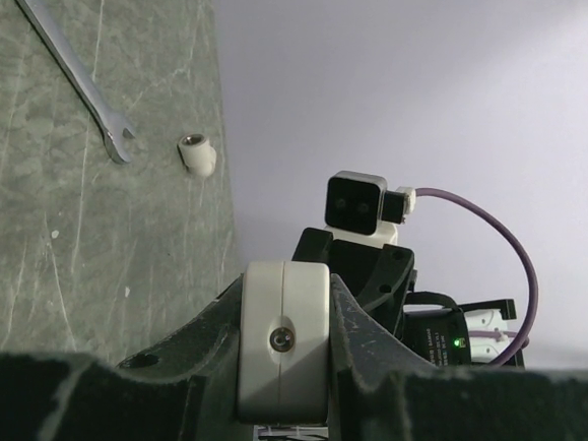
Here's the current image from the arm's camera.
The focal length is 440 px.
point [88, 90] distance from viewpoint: 35.2 cm
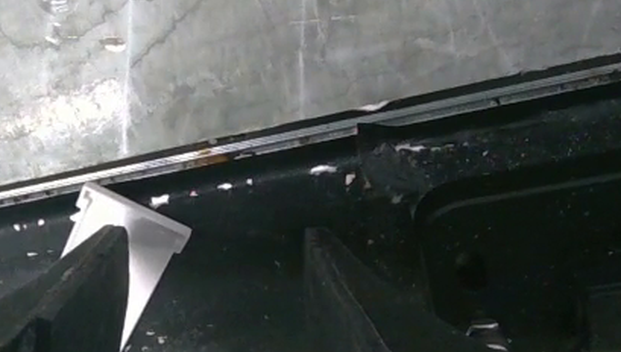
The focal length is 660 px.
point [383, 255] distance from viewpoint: 15.5 cm
